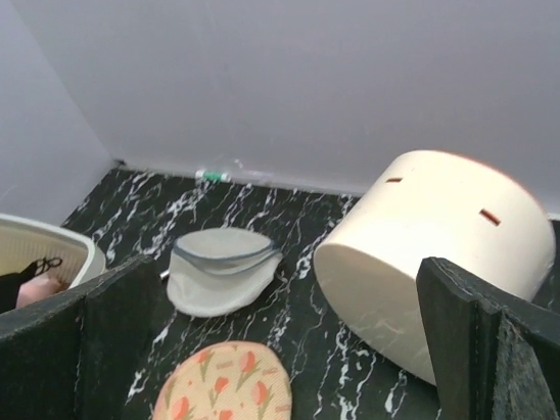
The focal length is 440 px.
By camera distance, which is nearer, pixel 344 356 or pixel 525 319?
pixel 525 319

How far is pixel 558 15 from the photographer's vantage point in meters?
0.51

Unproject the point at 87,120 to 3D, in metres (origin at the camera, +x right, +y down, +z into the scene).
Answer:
(-0.438, -0.205, 1.043)

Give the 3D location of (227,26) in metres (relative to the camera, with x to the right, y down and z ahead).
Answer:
(-0.083, -0.295, 0.719)

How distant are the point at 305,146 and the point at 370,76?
0.20 metres

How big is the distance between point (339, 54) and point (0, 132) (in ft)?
2.17

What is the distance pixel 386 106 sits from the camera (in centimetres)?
70.3

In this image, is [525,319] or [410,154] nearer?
[525,319]

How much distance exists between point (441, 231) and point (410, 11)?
0.33 metres

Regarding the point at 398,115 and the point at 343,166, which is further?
the point at 343,166

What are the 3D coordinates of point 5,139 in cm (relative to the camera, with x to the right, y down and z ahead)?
(-52.5, -13.6, 88.5)

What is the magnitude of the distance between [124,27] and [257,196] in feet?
1.27

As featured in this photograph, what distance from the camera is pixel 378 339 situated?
55.5cm

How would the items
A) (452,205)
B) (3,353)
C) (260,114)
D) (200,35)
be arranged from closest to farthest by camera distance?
1. (3,353)
2. (452,205)
3. (200,35)
4. (260,114)

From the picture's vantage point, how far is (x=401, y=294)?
43.7 centimetres

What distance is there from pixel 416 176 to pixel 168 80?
0.56 metres

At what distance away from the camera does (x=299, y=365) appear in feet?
2.06

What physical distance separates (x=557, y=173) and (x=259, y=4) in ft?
1.73

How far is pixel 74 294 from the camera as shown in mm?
104

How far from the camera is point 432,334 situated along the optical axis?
0.13 meters

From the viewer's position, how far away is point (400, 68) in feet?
2.13

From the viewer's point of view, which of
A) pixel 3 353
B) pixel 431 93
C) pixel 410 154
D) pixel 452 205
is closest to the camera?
pixel 3 353

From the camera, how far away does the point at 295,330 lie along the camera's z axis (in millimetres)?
667
